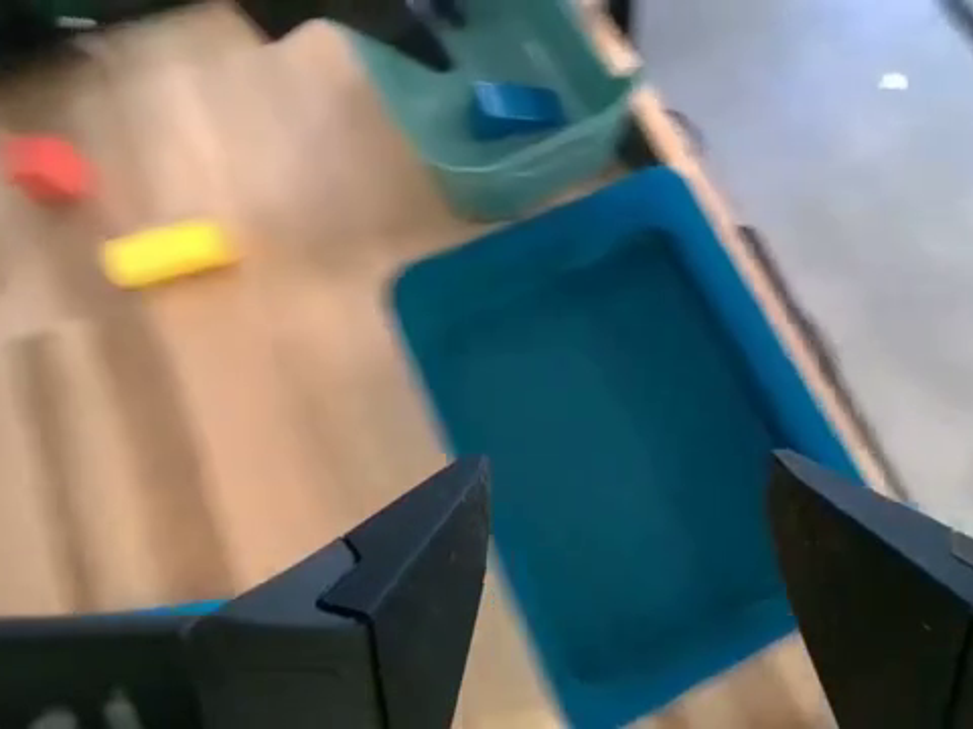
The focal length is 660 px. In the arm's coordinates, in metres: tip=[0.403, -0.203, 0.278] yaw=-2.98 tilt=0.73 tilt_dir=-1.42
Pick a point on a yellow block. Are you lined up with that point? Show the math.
Yellow block: at (183, 250)
Where the gripper would land if lowered straight down: (588, 579)
Error right in the image ≈ -0.251 m
Error up in the image ≈ 0.191 m
Image right, in the arm's axes = (cos(yaw), sin(yaw)) = (cos(-2.98), sin(-2.98)) = (-0.987, -0.161)
Image up, in the arm's axes = (-sin(yaw), cos(yaw)) = (0.161, -0.987)
Move = error right × image right + error up × image up = -0.251 × (-0.987, -0.161) + 0.191 × (0.161, -0.987) = (0.278, -0.148) m
Goal = tip + move = (0.403, -0.203) + (0.278, -0.148) = (0.681, -0.351) m
Length of the move = √(0.278² + (-0.148)²) = 0.315 m
Lined up (within 0.02 m)? 0.315 ≥ 0.02, so no
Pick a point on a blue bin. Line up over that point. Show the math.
Blue bin: at (607, 367)
Where the gripper would land if lowered straight down: (588, 579)
Error right in the image ≈ 0.013 m
Error up in the image ≈ 0.127 m
Image right, in the arm's axes = (cos(yaw), sin(yaw)) = (cos(-2.98), sin(-2.98)) = (-0.987, -0.161)
Image up, in the arm's axes = (-sin(yaw), cos(yaw)) = (0.161, -0.987)
Move = error right × image right + error up × image up = 0.013 × (-0.987, -0.161) + 0.127 × (0.161, -0.987) = (0.008, -0.127) m
Goal = tip + move = (0.403, -0.203) + (0.008, -0.127) = (0.411, -0.330) m
Length of the move = √(0.008² + (-0.127)²) = 0.127 m
Lined up before the move (within 0.02 m)? 0.127 ≥ 0.02, so no
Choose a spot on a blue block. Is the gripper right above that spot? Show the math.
Blue block: at (511, 110)
Where the gripper would land if lowered straight down: (588, 579)
Error right in the image ≈ -0.050 m
Error up in the image ≈ 0.301 m
Image right, in the arm's axes = (cos(yaw), sin(yaw)) = (cos(-2.98), sin(-2.98)) = (-0.987, -0.161)
Image up, in the arm's axes = (-sin(yaw), cos(yaw)) = (0.161, -0.987)
Move = error right × image right + error up × image up = -0.050 × (-0.987, -0.161) + 0.301 × (0.161, -0.987) = (0.098, -0.289) m
Goal = tip + move = (0.403, -0.203) + (0.098, -0.289) = (0.501, -0.492) m
Length of the move = √(0.098² + (-0.289)²) = 0.305 m
Lined up (within 0.02 m)? 0.305 ≥ 0.02, so no
